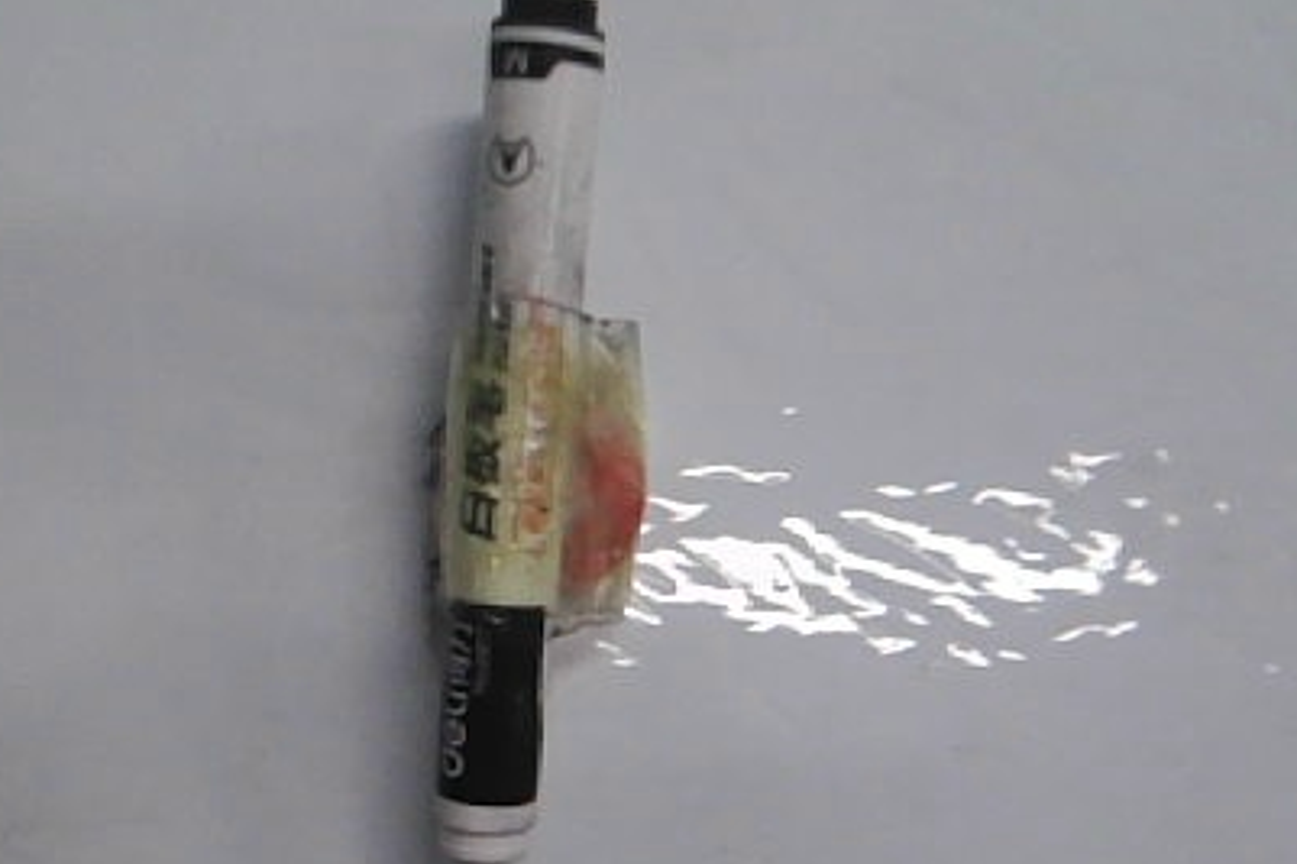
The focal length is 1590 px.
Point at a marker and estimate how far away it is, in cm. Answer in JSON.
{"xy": [541, 40], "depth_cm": 20.1}
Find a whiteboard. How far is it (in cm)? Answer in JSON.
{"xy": [1146, 302], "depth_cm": 24.1}
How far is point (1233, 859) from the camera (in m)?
0.25
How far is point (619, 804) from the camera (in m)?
0.24
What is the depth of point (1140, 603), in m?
0.24
